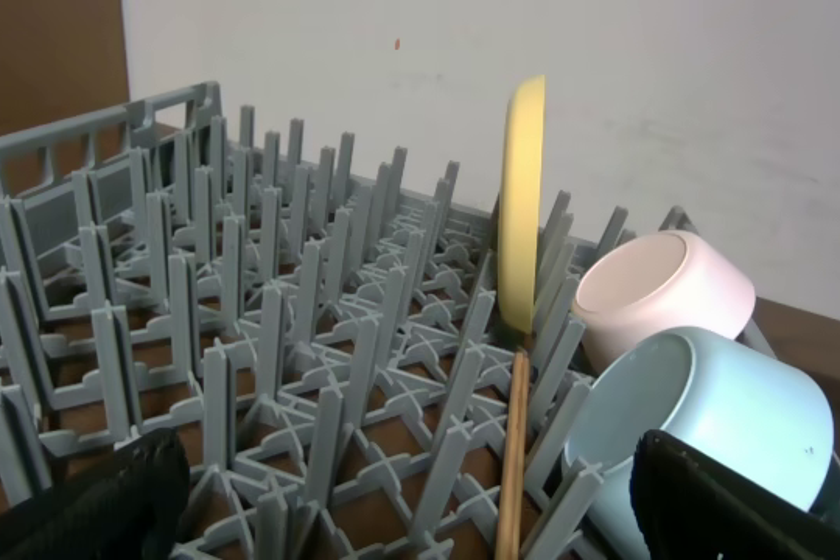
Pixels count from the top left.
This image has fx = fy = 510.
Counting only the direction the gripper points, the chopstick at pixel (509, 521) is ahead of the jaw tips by 10 centimetres.
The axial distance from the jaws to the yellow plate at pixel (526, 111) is 23 centimetres.
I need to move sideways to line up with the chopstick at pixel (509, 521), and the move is 5 centimetres right.
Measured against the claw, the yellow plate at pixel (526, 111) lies right.
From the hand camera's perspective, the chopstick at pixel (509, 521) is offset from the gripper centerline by 14 centimetres down.
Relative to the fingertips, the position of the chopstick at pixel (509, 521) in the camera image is lower.
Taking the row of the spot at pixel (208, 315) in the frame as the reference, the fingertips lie below it.
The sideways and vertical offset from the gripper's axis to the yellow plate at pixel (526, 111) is 7 centimetres right and 3 centimetres up.
